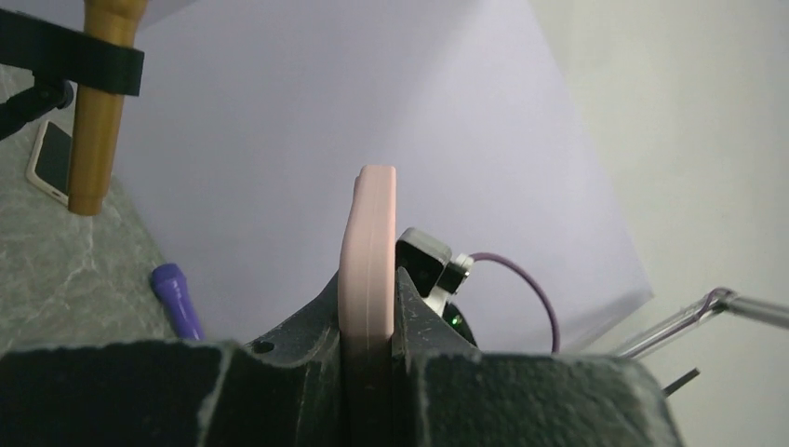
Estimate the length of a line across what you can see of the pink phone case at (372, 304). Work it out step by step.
True size ≈ 1.2 cm
Opposite edges: (338, 304), (393, 305)
Apparent size = √((393 − 338)² + (305 − 304)²) = 55 px
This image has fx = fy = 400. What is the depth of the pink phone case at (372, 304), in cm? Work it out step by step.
Depth = focal length × true size ÷ apparent size = 400 × 1.2 ÷ 55 = 8.7 cm
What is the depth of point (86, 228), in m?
0.574
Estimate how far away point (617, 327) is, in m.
0.937
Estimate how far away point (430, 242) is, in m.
0.314
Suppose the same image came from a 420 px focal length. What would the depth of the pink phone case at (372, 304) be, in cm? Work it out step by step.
Depth = focal length × true size ÷ apparent size = 420 × 1.2 ÷ 55 = 9.2 cm
